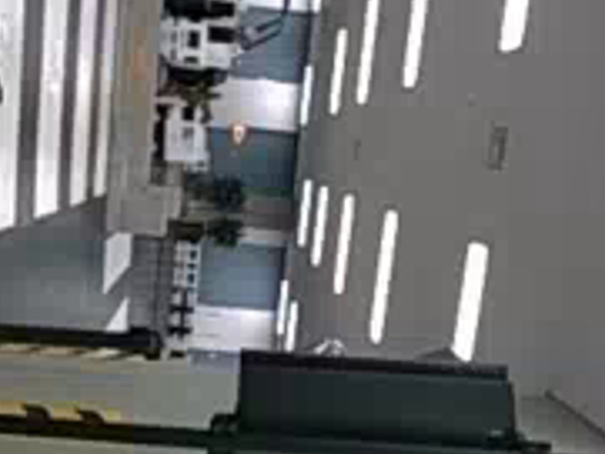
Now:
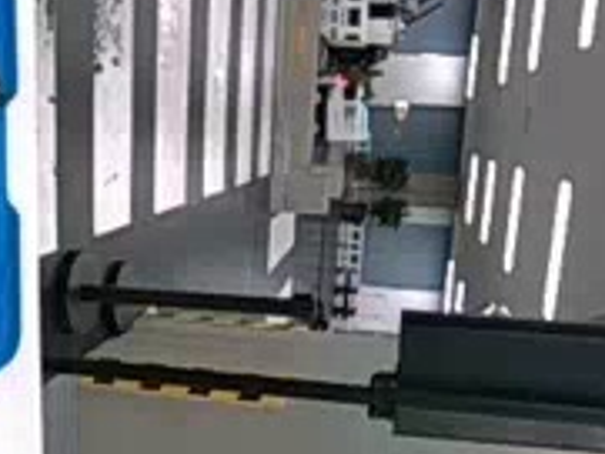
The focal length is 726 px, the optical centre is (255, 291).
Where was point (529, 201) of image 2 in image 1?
[358, 227]
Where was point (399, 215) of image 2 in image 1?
[235, 235]
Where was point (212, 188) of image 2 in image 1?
[44, 208]
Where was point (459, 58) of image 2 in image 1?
[294, 85]
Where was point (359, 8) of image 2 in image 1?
[198, 31]
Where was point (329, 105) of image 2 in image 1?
[167, 125]
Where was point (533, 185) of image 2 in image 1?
[361, 212]
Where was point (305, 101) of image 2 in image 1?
[144, 120]
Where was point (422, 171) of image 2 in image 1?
[259, 193]
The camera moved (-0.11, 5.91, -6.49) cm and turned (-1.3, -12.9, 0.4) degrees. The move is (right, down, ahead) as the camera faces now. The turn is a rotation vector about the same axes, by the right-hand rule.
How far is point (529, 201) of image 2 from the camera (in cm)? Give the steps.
Match in image 1: (358, 227)
Lens distortion: small
Corrected for the turn = (358, 227) rotated by (1.3, 12.9, -0.4) degrees = (533, 205)
Parallax in x = 533 - 529 = 4 px, too small to triangulate
Depth: about 783.3 cm
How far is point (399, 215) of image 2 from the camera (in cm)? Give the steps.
Match in image 1: (235, 235)
Lens distortion: small
Corrected for the turn = (235, 235) rotated by (1.3, 12.9, -0.4) degrees = (400, 217)
Parallax in y = 217 - 215 = 2 px, too small to triangulate
Depth: about 1236.8 cm
